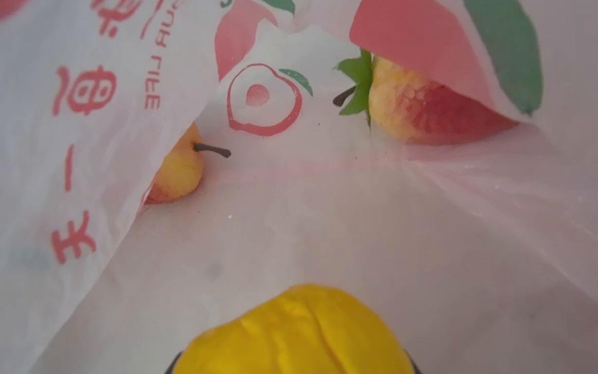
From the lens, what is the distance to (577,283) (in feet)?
0.46

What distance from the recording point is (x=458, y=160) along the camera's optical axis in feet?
0.55

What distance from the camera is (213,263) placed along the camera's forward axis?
182 millimetres

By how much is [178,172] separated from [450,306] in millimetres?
145

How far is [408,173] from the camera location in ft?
0.57

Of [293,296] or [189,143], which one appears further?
[189,143]

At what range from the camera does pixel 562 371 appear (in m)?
0.13

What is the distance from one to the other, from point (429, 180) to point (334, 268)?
59mm

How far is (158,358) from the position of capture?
16.8cm

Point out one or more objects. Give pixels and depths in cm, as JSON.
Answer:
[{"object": "strawberry", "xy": [432, 109], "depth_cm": 16.2}, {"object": "stemmed fruit", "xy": [181, 173], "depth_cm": 19.3}]

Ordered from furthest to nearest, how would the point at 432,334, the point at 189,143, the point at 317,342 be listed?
the point at 189,143, the point at 432,334, the point at 317,342

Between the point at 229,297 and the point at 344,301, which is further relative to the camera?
the point at 229,297

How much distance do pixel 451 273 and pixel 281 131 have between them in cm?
11.1

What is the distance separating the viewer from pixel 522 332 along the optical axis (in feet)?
0.45

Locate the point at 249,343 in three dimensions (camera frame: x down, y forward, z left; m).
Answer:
(0.030, 0.071, 0.010)

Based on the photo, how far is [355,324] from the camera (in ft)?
0.25

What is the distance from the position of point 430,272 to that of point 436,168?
0.151ft

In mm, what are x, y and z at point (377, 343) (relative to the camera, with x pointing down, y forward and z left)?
(30, 76, -16)
